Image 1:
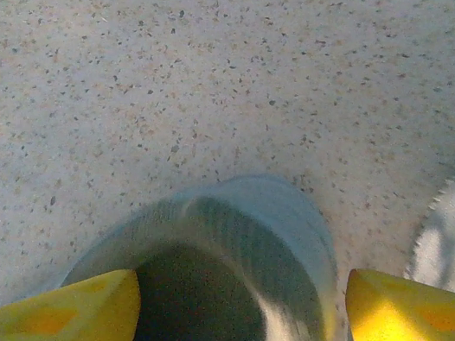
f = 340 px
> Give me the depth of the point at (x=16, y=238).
~8.6 in
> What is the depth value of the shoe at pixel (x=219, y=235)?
~3.5 in
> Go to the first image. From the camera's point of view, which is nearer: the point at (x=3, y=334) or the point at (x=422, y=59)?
The point at (x=3, y=334)
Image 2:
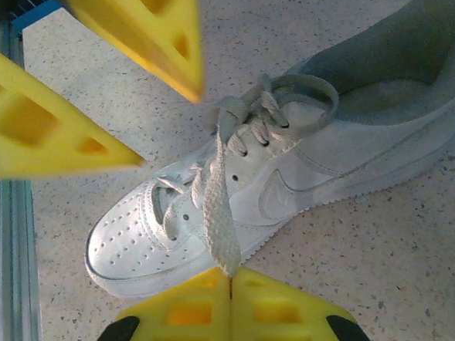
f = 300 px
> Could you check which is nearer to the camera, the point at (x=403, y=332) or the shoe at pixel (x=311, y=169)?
The shoe at pixel (x=311, y=169)
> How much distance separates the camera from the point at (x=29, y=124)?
~2.8 in
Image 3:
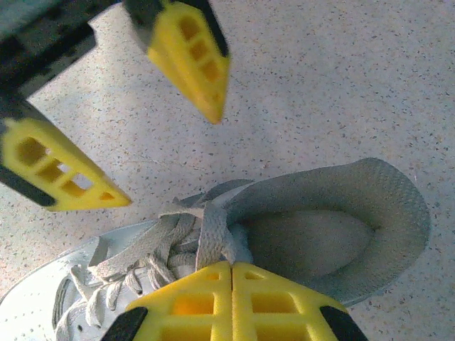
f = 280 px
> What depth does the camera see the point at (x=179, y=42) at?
~5.1 in
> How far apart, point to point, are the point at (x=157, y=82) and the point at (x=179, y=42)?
~8.4 in
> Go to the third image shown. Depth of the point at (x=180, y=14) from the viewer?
~5.0 in
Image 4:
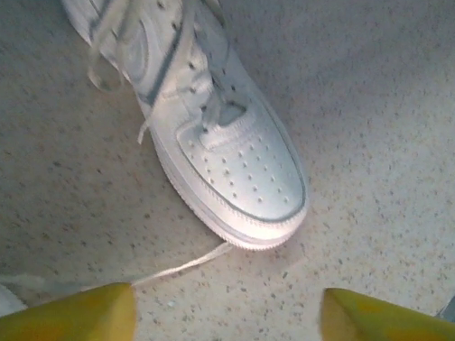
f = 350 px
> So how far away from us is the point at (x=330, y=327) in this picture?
~3.4 in
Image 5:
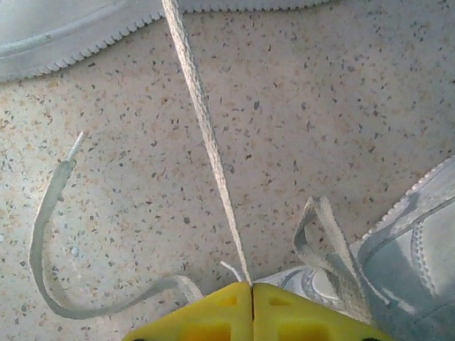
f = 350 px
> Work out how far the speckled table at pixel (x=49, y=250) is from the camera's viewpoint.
~7.5 in
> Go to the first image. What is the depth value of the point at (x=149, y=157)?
~8.1 in
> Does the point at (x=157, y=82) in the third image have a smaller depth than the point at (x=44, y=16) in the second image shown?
Yes
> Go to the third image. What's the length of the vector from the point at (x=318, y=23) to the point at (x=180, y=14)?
~10.0 in
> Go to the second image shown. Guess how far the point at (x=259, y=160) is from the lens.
~6.1 in
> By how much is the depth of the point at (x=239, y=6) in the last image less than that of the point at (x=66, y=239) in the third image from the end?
2.5 in
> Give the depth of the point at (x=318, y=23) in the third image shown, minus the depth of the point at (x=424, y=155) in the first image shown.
5.7 in
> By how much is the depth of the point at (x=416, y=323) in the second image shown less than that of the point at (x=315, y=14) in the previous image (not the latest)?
6.9 in
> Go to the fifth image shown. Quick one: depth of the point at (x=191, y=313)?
~2.9 in
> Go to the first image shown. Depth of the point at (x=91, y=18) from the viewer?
~8.6 in
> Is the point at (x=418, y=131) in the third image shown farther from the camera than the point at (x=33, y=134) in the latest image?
Yes
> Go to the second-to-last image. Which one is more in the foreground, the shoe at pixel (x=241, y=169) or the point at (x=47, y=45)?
The shoe at pixel (x=241, y=169)
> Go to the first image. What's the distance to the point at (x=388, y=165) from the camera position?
~7.1 in
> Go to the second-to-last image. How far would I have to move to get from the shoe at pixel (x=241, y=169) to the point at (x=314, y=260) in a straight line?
~4.2 in
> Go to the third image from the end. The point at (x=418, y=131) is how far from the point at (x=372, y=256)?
~7.1 in
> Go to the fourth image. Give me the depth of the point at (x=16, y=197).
~9.3 in
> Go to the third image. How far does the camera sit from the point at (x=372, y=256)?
~4.6 in
